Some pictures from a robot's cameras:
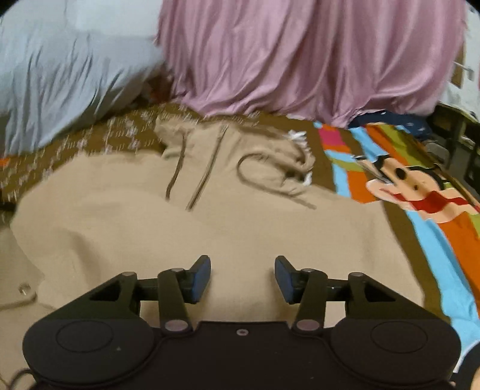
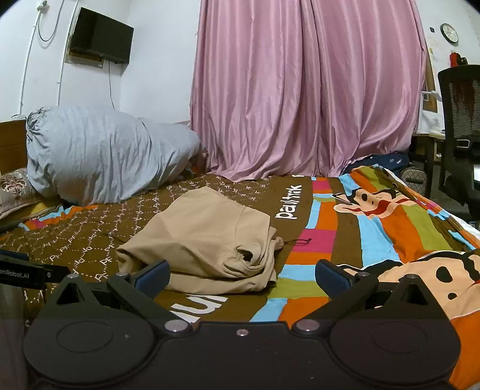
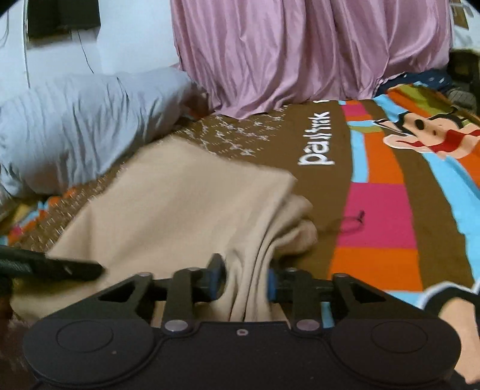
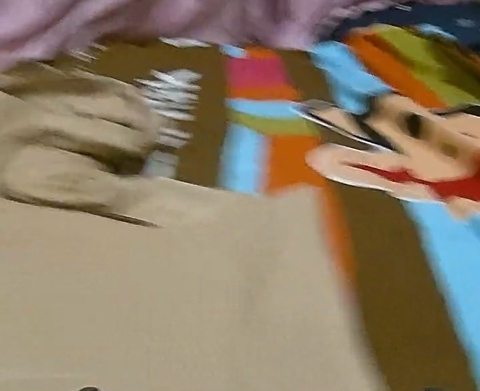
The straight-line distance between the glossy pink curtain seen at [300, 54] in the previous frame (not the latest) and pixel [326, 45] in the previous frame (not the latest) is 168mm.
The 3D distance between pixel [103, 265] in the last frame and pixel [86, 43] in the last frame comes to 676mm.
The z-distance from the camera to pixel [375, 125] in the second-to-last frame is 518mm.
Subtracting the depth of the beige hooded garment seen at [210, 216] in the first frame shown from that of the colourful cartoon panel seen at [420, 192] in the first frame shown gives 137mm.
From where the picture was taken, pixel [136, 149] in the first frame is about 451mm away.
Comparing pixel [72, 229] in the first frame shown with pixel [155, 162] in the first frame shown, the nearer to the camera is pixel [72, 229] in the first frame shown.
